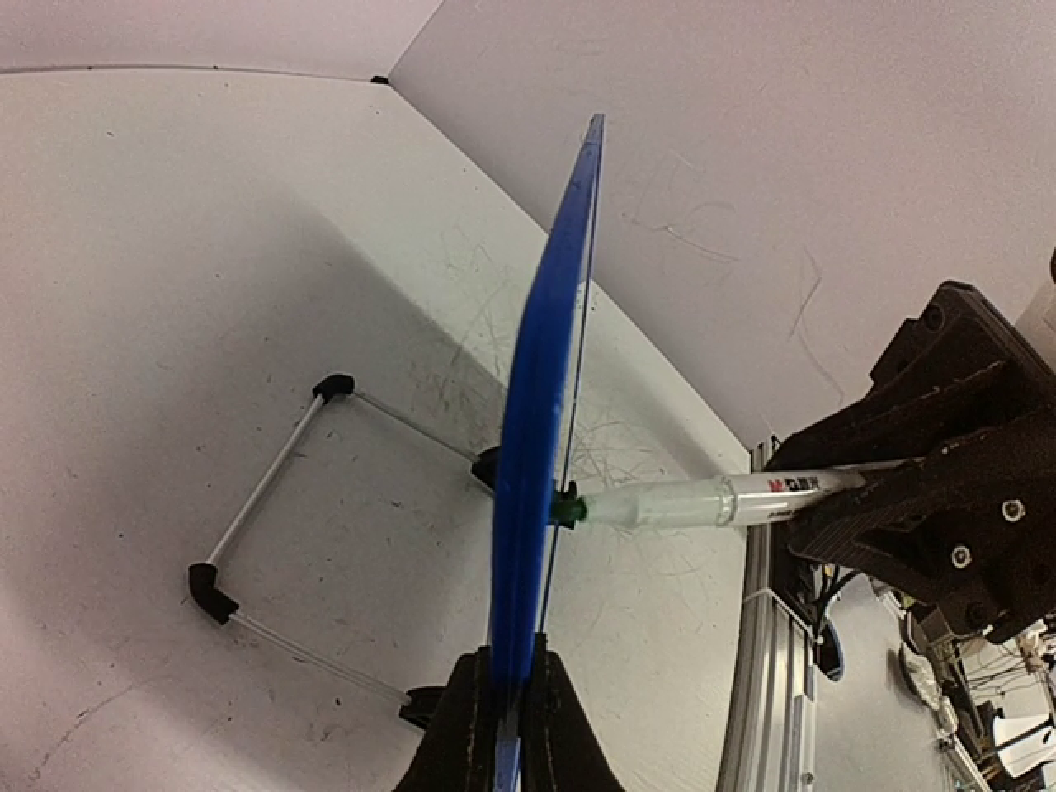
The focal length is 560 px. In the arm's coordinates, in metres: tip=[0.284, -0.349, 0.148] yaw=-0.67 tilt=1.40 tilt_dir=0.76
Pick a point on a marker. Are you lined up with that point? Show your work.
Marker: at (726, 500)
Spot straight below the gripper: (277, 766)
Offset right in the image ≈ 0.018 m
Offset up in the image ≈ 0.022 m
Image right, in the arm's axes = (cos(yaw), sin(yaw)) = (cos(-0.67), sin(-0.67)) = (0.784, -0.621)
Image up, in the arm's axes = (-sin(yaw), cos(yaw)) = (0.621, 0.784)
Move = offset right × image right + offset up × image up = 0.018 × (0.784, -0.621) + 0.022 × (0.621, 0.784) = (0.028, 0.006) m
New position = tip + move = (0.284, -0.349) + (0.028, 0.006) = (0.312, -0.343) m
Length of the move = √(0.028² + 0.006²) = 0.029 m
Lined up (within 0.02 m)? 0.029 ≥ 0.02, so no
